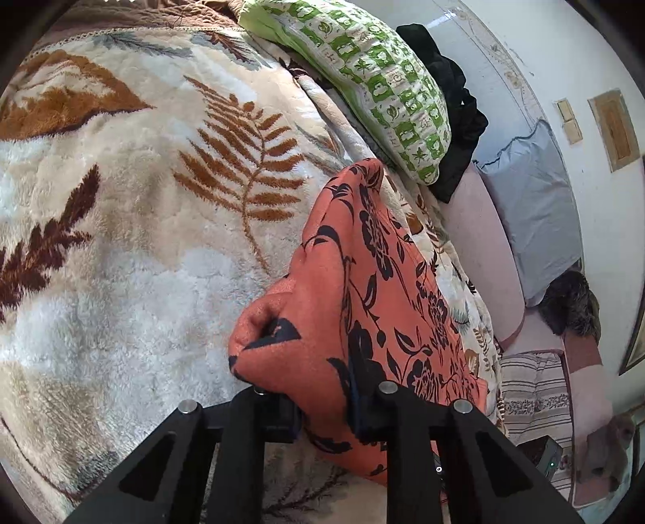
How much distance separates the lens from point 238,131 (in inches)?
6.57

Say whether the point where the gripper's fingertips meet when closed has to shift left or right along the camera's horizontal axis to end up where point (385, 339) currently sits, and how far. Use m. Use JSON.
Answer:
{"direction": "right", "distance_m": 0.044}

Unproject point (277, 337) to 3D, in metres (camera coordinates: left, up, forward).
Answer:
(0.015, -0.021, 0.083)

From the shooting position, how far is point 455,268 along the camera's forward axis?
0.58 metres

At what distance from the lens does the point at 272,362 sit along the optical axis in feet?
0.25

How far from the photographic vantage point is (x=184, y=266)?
10.1cm

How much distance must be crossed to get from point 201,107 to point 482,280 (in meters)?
0.77

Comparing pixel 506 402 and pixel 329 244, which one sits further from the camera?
pixel 506 402

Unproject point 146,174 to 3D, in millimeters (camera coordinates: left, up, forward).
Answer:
(88, 52, 94)

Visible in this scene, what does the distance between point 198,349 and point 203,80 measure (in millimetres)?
233

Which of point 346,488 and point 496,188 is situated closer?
point 346,488

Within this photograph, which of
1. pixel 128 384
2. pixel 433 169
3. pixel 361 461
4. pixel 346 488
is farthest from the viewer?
pixel 433 169

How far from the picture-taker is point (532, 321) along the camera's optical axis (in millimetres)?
796

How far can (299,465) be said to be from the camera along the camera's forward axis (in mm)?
107

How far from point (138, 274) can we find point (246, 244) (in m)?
0.07

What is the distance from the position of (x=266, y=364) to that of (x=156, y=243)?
0.239 feet

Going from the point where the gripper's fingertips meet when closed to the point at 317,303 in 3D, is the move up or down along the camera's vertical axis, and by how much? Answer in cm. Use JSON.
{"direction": "up", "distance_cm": 2.5}

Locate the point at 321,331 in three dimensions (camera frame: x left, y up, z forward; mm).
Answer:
(0, -20, 90)

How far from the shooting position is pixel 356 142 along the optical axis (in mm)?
311

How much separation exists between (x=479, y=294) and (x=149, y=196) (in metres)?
0.80

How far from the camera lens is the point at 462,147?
495 mm

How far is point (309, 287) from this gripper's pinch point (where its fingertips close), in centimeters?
4.3

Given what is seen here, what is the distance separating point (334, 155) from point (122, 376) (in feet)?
0.95

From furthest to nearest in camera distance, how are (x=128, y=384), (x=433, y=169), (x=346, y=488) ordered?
(x=433, y=169), (x=346, y=488), (x=128, y=384)

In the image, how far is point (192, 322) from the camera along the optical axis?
96 millimetres

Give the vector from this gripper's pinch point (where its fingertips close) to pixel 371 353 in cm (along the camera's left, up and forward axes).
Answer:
(-3.1, -1.2, 1.4)
